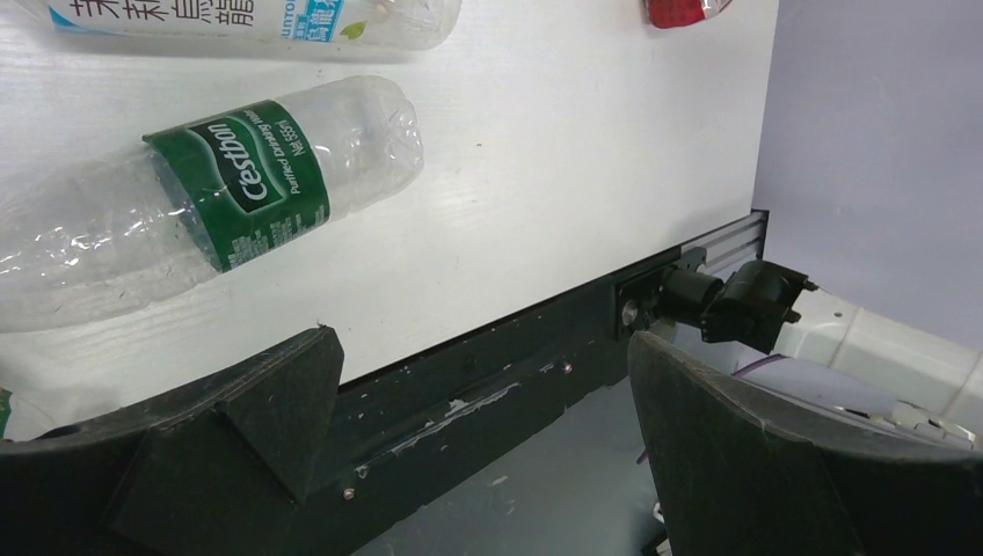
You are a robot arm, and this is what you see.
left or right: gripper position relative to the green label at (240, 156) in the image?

Right.

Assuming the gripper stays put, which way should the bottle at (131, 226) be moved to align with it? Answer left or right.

Right.

